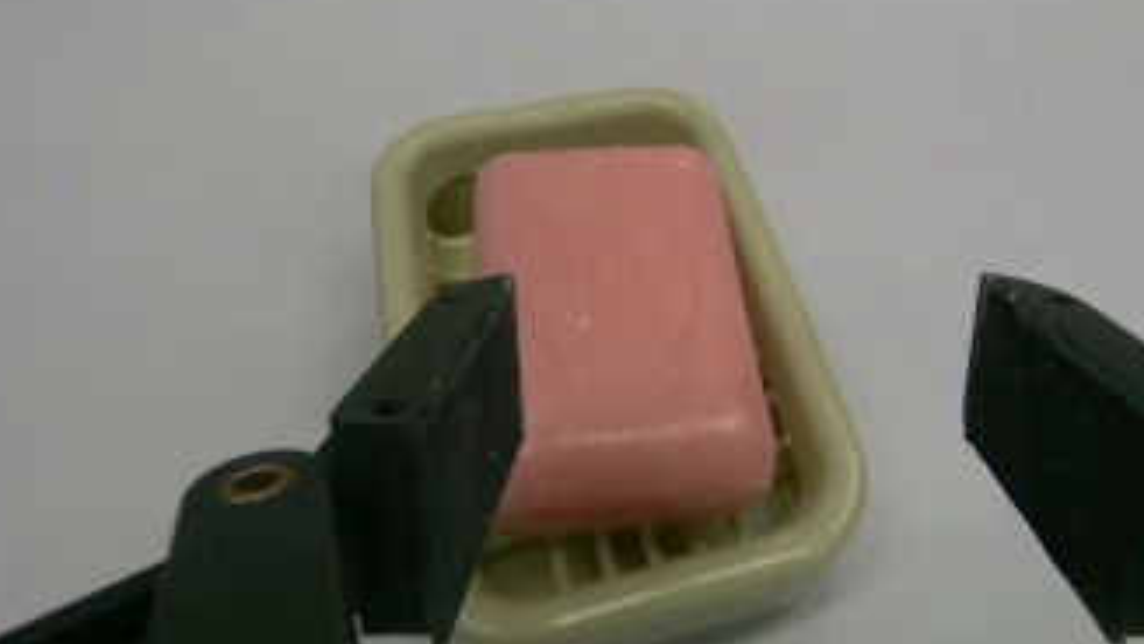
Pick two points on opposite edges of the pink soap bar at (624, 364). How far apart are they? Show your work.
True size ≈ 7.8 cm
Opposite edges: (610, 147), (636, 524)
Apparent size = √((636 - 610)² + (524 - 147)²) = 378 px
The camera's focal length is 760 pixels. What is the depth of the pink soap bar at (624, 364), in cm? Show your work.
Depth = focal length · true size / apparent size = 760 · 7.8 / 378 = 15.7 cm
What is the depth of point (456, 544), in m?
0.076
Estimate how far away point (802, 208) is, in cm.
21.5
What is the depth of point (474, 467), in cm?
8.1
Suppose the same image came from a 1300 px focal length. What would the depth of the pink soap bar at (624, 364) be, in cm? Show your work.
Depth = focal length · true size / apparent size = 1300 · 7.8 / 378 = 26.8 cm
